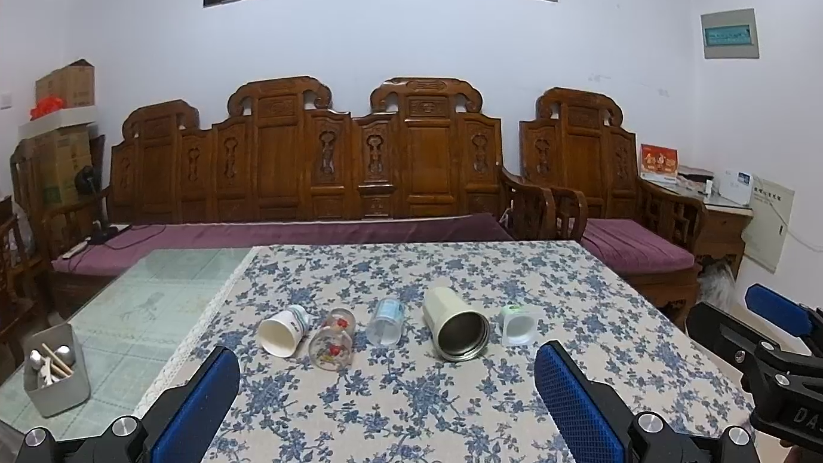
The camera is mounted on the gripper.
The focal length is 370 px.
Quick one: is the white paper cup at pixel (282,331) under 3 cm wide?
No
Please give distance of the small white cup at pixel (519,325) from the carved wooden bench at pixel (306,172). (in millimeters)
1339 mm
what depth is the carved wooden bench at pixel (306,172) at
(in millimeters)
1683 mm
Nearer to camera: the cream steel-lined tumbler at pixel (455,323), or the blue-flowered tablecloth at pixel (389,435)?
The blue-flowered tablecloth
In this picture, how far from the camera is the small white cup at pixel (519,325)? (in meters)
0.594 m
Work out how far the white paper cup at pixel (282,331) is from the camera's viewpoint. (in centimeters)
57.0 cm
